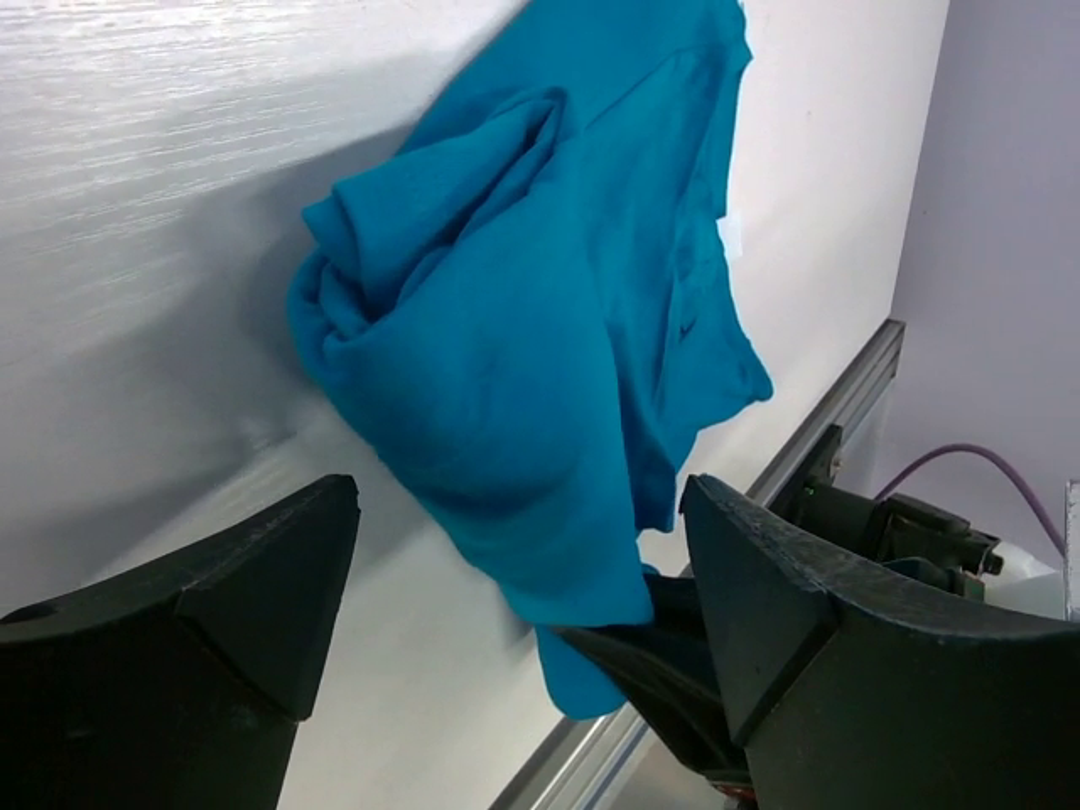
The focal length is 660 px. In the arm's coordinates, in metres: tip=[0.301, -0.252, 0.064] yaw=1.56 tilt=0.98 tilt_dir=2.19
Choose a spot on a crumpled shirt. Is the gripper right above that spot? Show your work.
Crumpled shirt: pixel (540, 304)
Spot straight below the gripper: (493, 476)
Offset right in the picture ≈ 0.018 m
Offset up in the picture ≈ 0.037 m
Picture right, in the arm's axes = (cos(yaw), sin(yaw)) = (cos(1.56), sin(1.56)) = (0.011, 1.000)
Picture up, in the arm's axes = (-sin(yaw), cos(yaw)) = (-1.000, 0.011)
Move = offset right × picture right + offset up × picture up = 0.018 × (0.011, 1.000) + 0.037 × (-1.000, 0.011) = (-0.037, 0.018) m
Goal = tip + move = (0.301, -0.252) + (-0.037, 0.018) = (0.264, -0.234) m
Distance to move = √((-0.037)² + 0.018²) = 0.041 m
Lined up (within 0.02 m)? 0.041 ≥ 0.02, so no
